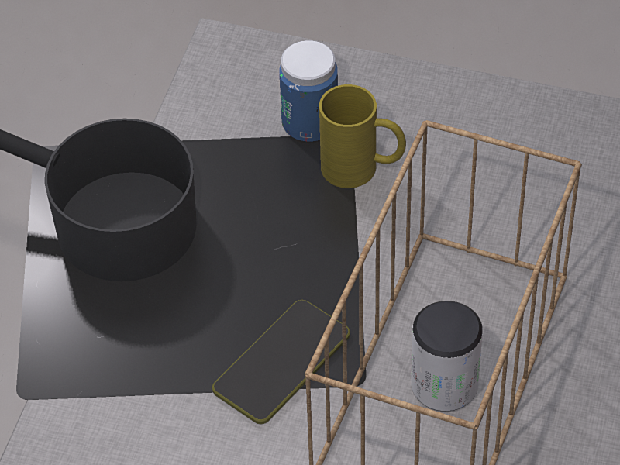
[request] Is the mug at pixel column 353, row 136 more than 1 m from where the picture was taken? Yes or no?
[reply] Yes.
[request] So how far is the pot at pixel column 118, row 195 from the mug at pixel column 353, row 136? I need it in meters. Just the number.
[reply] 0.29
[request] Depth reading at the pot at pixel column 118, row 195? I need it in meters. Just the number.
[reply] 2.33
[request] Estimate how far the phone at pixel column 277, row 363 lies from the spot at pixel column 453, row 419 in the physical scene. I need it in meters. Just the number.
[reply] 0.33
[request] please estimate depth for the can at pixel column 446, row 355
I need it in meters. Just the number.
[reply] 2.05
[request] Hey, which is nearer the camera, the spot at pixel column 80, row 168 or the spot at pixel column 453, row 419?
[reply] spot at pixel column 453, row 419
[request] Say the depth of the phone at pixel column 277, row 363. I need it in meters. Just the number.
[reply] 2.17
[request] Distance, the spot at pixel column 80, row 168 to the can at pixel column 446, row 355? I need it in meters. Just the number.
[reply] 0.53
